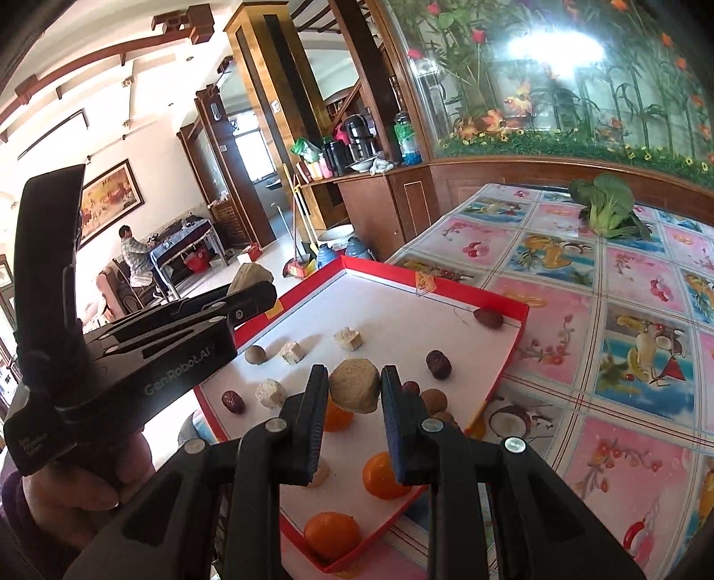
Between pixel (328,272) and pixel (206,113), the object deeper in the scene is pixel (206,113).
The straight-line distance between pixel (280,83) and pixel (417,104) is 1.15 m.
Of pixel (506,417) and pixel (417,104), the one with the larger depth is pixel (417,104).
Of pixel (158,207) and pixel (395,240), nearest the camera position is pixel (395,240).
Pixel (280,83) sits 1.54 m from the camera.
